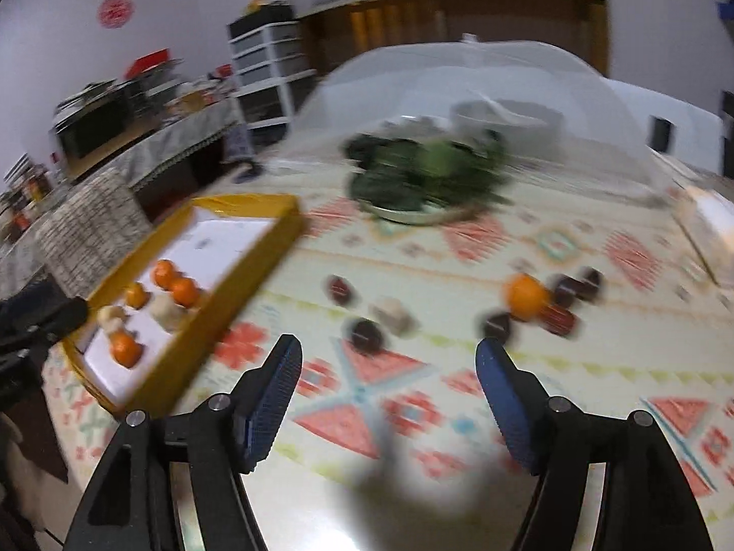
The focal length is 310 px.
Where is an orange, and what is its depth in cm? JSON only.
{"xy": [527, 297], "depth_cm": 21.0}
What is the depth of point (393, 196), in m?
0.341
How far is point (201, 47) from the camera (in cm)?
146.3
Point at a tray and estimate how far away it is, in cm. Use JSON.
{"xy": [155, 380], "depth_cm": 18.0}
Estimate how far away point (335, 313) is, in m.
0.266
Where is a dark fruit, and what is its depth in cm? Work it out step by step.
Position in the image: (367, 335)
Edges: (356, 318), (374, 355)
Apparent size = √((374 - 356)² + (355 - 318)²) = 41 px
True size ≈ 3.1 cm
Distance from the camera = focal length × true size / apparent size = 310 × 3.1 / 41 = 23.4 cm
